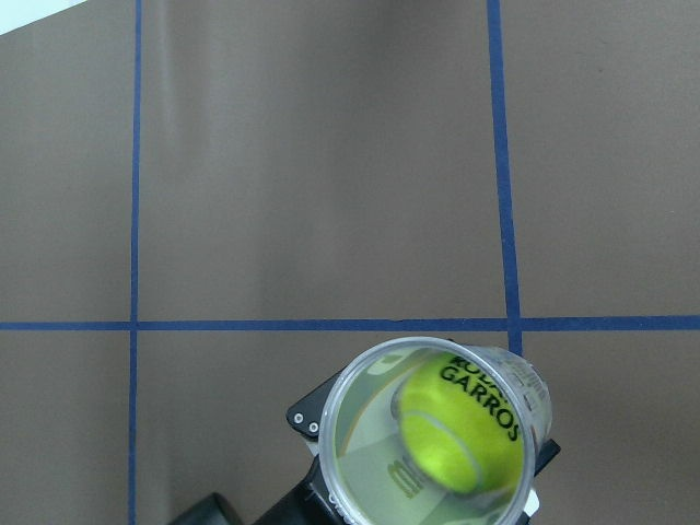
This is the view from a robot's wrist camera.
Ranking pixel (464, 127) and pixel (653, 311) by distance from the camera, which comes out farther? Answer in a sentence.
Of pixel (464, 127) and pixel (653, 311), the camera is farther from pixel (464, 127).

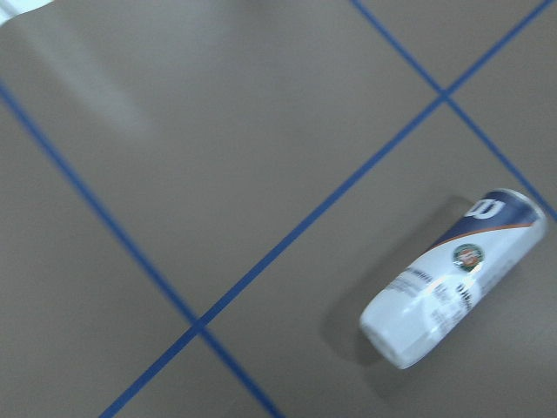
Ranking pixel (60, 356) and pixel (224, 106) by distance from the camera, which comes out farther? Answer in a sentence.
Of pixel (60, 356) and pixel (224, 106), the camera is farther from pixel (224, 106).

